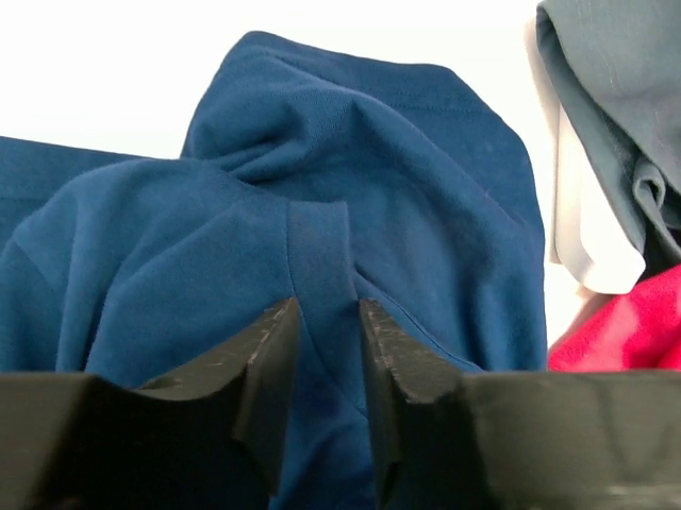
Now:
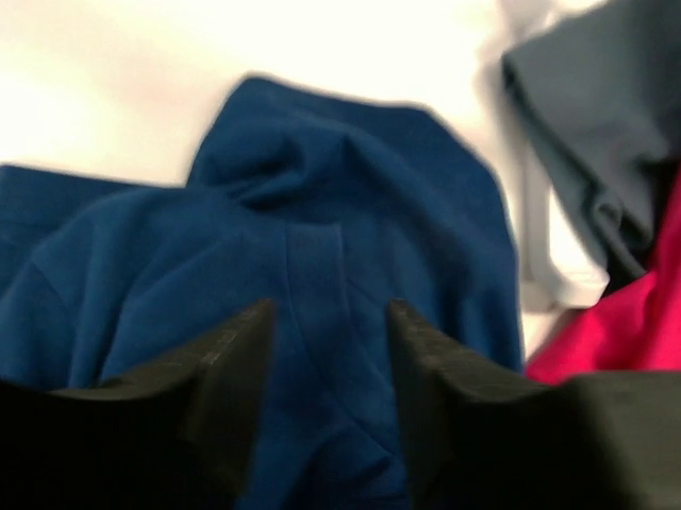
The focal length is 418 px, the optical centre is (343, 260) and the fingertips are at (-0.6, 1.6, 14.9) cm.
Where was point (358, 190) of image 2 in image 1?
[367, 164]
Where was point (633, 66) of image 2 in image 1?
out of view
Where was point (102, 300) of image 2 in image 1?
[87, 285]
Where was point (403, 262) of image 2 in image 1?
[416, 244]
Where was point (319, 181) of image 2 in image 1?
[324, 152]
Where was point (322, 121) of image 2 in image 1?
[328, 86]
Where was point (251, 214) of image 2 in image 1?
[248, 190]
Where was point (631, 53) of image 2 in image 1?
out of view
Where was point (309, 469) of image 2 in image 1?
[309, 464]
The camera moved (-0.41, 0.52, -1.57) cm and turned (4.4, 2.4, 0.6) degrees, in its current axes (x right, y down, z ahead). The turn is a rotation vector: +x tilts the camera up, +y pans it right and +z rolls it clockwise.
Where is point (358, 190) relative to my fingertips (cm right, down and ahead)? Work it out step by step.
In image 1: (367, 164)
Lens distortion: small, but the point shifts too little to triangulate reliably
Depth ≈ 17.8 cm
Right of the camera = (x - centre x) × depth / focal length = (358 - 343) × 17.8 / 418 = 0.6 cm
Down from the camera = (y - centre y) × depth / focal length = (190 - 260) × 17.8 / 418 = -3.0 cm
From the fingertips = (right, down, depth) - fingertips = (0.6, -3.0, 17.8) - (-0.6, 1.6, 14.9) = (1.2, -4.6, 2.9) cm
If I closed now, would that point be between the fingertips? no
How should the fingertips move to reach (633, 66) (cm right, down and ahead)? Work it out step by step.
In image 1: out of view, so can't triangulate
Depth ≈ 24.3 cm
Right of the camera ≈ 17.1 cm
Down from the camera ≈ -11.5 cm
From the fingertips = (right, down, depth) - fingertips = (17.1, -11.5, 24.3) - (-0.6, 1.6, 14.9) = (17.7, -13.1, 9.4) cm
If I closed now, would that point be between the fingertips? no
